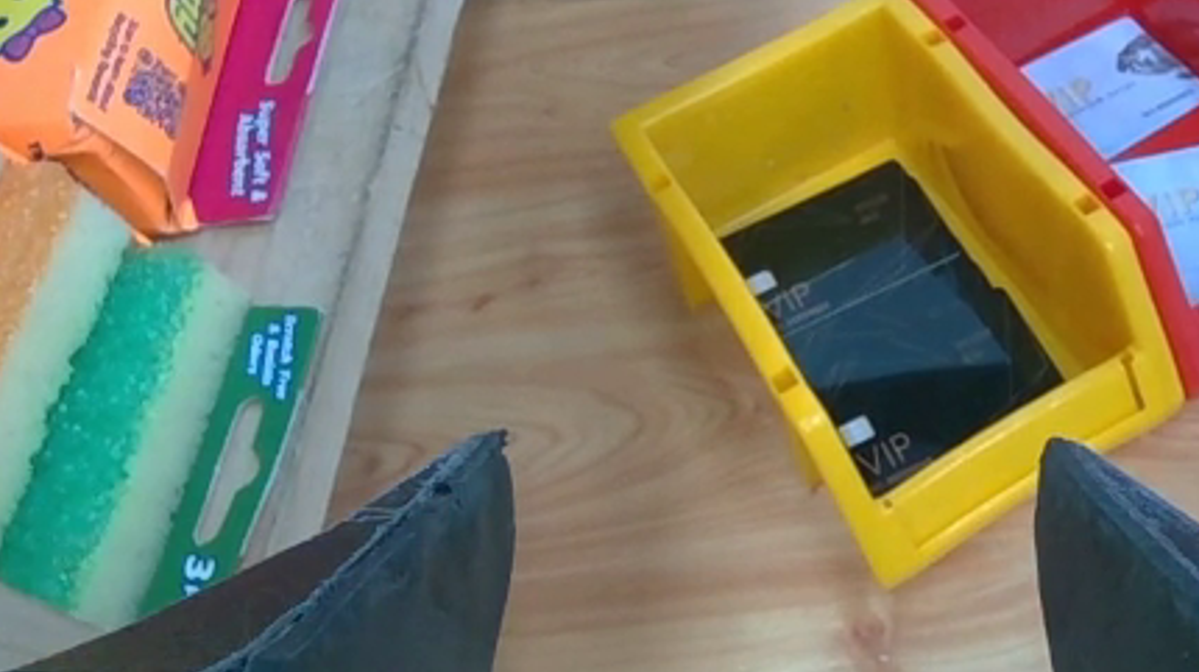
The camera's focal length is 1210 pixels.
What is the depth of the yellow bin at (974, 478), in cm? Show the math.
Real size ≈ 11.9 cm
Edges: (750, 358), (1060, 164)
Size in the image = √((1060 − 750)² + (358 − 164)²) = 366 px
Distance from the camera = focal length × real size / size in the image = 1210 × 11.9 / 366 = 39.3 cm
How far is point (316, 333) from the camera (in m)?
0.227
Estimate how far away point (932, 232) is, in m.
0.470
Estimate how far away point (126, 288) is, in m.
0.209
